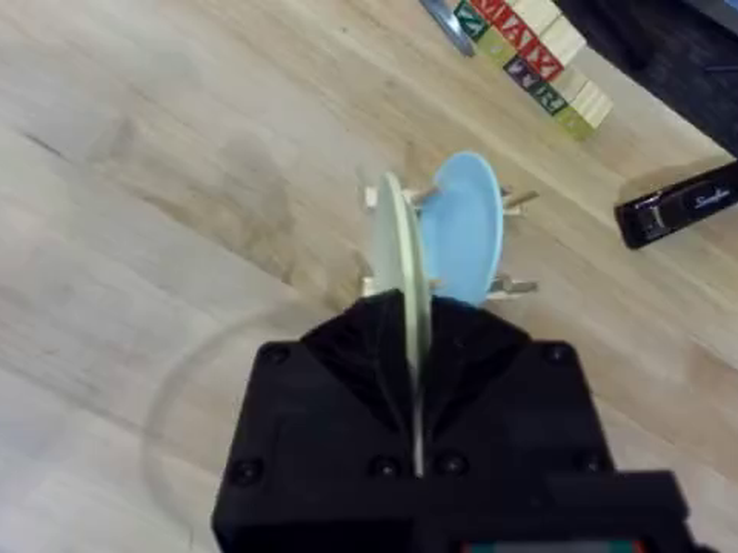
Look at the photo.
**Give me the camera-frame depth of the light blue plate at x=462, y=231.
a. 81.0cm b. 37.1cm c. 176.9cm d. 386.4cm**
b

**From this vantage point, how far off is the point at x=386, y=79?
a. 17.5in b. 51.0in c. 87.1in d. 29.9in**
a

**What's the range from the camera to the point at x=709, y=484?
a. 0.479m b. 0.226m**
a

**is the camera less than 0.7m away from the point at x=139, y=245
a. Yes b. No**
a

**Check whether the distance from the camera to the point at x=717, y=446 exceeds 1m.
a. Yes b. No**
b

